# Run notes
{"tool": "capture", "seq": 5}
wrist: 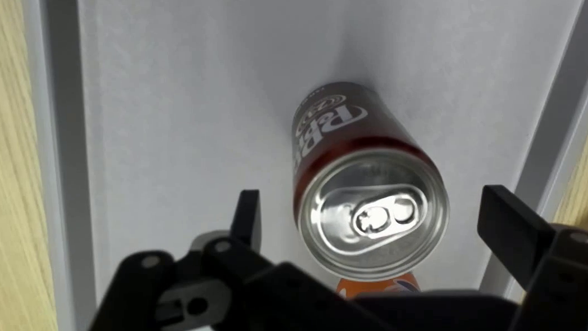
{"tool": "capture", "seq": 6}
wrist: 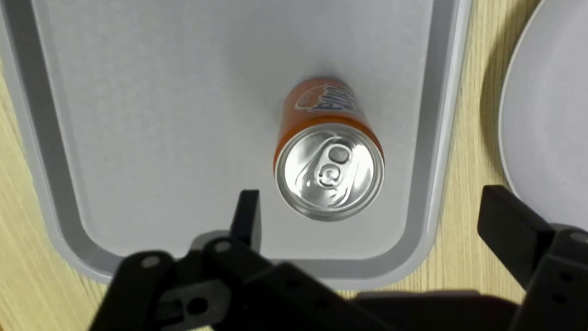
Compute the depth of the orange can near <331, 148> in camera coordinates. 0.197 metres
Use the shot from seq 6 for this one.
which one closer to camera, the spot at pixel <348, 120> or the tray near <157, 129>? the spot at pixel <348, 120>
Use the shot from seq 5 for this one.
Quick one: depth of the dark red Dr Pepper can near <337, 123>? 0.165 metres
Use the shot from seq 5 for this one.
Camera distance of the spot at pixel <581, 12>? 0.217 metres
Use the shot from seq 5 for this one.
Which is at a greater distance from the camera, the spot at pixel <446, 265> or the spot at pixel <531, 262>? the spot at pixel <446, 265>
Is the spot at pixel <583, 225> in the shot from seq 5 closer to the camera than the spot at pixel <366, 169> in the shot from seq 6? no
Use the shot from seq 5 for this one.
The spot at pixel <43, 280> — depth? 0.287 metres
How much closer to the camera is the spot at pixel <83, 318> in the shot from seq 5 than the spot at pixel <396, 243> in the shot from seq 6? 0.052 metres
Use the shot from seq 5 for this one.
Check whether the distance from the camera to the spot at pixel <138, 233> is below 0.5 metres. yes
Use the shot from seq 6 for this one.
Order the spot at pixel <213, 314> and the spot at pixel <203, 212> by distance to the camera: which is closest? the spot at pixel <213, 314>
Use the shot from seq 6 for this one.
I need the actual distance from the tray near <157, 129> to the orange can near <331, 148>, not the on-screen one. 0.162 metres
